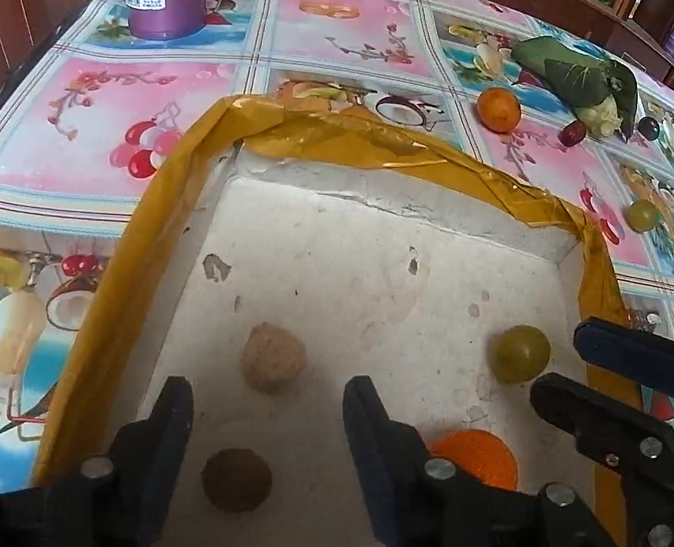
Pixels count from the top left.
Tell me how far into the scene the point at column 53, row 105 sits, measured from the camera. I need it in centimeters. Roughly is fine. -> about 20 cm
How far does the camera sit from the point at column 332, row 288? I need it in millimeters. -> about 169 mm
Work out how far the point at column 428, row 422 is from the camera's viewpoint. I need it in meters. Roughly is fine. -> about 0.15 m
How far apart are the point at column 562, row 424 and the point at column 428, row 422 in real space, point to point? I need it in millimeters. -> about 52 mm
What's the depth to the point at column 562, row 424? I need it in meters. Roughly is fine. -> about 0.12 m
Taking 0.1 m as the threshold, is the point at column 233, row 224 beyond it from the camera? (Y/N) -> Y
